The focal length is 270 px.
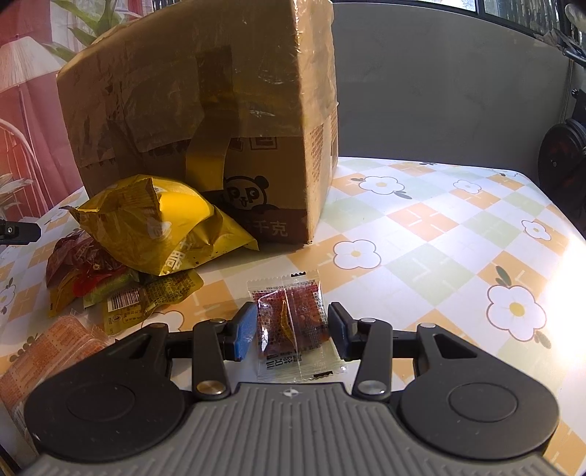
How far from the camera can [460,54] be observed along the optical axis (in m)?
0.926

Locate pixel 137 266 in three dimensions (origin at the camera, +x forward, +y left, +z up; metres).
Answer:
(0.180, 0.114, -0.018)

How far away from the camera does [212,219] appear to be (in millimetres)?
202

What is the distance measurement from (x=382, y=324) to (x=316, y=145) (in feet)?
0.522

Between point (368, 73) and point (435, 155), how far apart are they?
22.33 inches

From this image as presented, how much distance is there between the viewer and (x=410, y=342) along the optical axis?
0.274 feet

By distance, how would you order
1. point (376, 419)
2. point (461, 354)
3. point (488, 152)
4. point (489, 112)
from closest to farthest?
point (376, 419) → point (461, 354) → point (489, 112) → point (488, 152)

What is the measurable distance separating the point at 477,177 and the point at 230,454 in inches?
16.82

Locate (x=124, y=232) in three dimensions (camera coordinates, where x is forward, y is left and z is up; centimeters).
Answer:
(15.8, 11.1, 0.6)

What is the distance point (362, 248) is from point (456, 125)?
139.8 cm

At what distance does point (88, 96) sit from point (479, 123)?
5.274 feet

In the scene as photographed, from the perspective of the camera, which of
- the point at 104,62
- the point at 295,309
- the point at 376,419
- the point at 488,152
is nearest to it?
the point at 376,419

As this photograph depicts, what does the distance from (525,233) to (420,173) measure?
6.87 inches

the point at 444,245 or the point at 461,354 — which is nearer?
the point at 461,354

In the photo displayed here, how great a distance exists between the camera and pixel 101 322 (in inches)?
6.83

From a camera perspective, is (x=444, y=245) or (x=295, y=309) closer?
(x=295, y=309)

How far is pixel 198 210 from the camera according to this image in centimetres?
17.7

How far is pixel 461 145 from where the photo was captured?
1221mm

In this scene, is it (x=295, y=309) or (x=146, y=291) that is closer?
(x=295, y=309)

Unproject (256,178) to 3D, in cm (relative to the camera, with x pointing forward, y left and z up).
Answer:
(20.4, 2.6, 4.8)

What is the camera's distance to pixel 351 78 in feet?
3.797

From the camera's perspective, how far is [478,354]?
6.2cm

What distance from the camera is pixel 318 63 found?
0.600 ft
